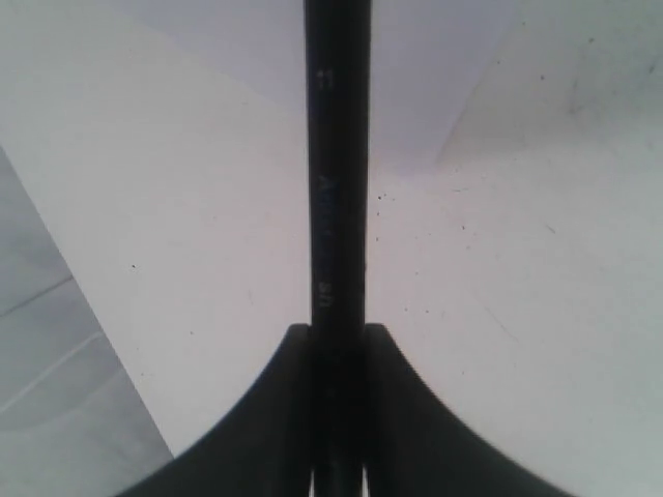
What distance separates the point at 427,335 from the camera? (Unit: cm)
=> 19.9
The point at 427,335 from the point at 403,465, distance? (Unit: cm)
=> 13.7
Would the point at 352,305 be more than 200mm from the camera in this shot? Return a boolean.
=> False
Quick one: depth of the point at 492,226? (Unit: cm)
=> 16.5
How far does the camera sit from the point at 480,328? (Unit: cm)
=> 18.5
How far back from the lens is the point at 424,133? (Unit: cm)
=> 16.4
